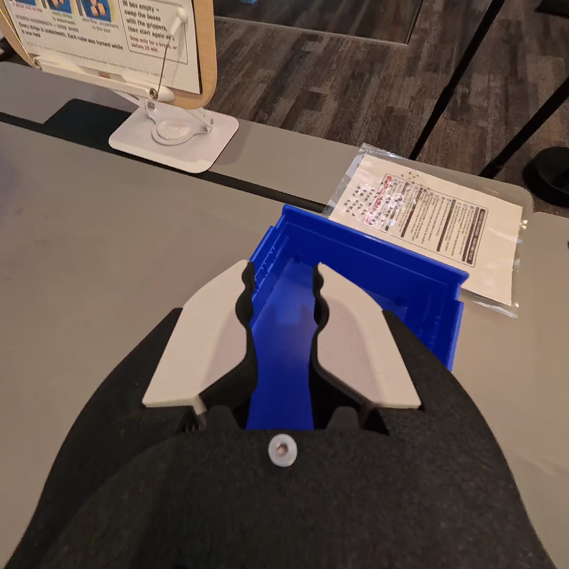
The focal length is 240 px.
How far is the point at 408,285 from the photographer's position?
29.8 centimetres

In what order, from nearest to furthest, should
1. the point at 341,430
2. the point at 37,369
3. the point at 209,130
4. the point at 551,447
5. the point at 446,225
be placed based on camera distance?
the point at 341,430, the point at 551,447, the point at 37,369, the point at 446,225, the point at 209,130

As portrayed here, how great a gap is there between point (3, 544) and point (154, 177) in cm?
50.6

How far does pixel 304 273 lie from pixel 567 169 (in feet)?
5.780

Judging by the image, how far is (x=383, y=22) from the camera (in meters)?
2.098

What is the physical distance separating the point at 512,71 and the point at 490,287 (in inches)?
99.68

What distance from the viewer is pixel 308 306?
1.109 feet

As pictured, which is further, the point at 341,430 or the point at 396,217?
the point at 396,217

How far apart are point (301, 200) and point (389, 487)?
41.5cm

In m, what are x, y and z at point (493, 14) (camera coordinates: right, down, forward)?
(0.499, -0.642, 0.568)

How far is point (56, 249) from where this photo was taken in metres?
0.381

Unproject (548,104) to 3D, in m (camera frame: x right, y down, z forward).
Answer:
(0.519, -0.354, 0.469)

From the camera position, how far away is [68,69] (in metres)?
0.324

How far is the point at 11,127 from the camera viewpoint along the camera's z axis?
0.495 m

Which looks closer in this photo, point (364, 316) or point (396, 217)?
point (364, 316)

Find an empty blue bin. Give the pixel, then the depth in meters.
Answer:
[369, 261], 0.295 meters

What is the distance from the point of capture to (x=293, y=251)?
0.347m

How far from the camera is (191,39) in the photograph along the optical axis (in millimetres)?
270
